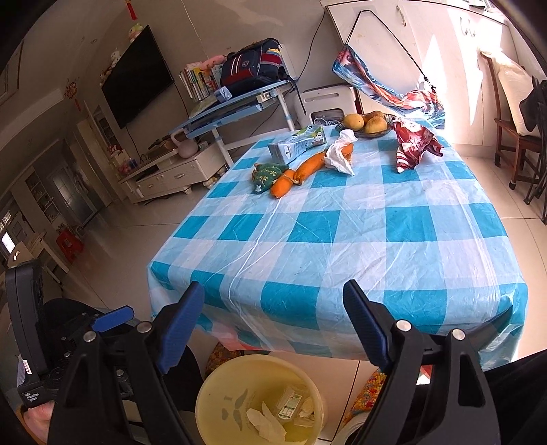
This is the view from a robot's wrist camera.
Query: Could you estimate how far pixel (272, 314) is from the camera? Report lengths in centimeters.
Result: Somewhere near 19.7 cm.
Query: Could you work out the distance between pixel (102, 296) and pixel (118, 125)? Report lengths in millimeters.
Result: approx 2074 mm
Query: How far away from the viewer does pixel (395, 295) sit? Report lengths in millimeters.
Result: Its depth is about 143 mm.
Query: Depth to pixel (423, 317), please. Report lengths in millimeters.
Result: Its depth is about 123 mm.
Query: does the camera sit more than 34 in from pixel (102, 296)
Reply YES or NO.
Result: YES.
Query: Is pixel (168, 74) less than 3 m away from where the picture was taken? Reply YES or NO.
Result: YES.
